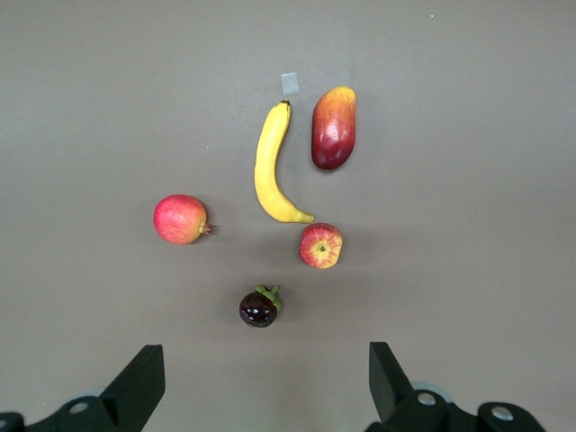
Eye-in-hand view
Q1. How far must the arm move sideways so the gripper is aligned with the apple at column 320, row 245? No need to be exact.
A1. Should be 0.05 meters right.

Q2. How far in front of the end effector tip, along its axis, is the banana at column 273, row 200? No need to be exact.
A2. The banana at column 273, row 200: 0.37 meters.

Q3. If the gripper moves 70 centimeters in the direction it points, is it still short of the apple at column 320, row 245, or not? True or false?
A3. False.

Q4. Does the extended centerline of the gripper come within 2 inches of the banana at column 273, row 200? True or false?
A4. False.

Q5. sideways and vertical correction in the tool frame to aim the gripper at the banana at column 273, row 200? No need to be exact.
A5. It's 0.02 meters left and 0.06 meters up in the gripper's frame.

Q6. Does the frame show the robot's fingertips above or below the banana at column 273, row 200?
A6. The robot's fingertips appear below the banana at column 273, row 200 in the frame.

